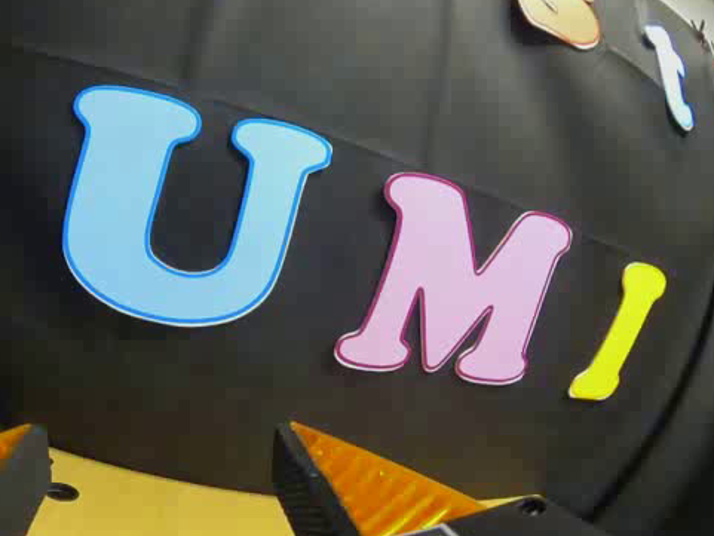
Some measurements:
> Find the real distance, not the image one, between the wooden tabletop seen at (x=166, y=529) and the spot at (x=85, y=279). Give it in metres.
0.451
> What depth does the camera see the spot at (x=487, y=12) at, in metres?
0.702
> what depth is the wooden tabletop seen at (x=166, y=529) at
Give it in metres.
0.581
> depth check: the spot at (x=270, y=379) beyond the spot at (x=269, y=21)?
Yes
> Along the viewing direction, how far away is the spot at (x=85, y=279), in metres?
0.523
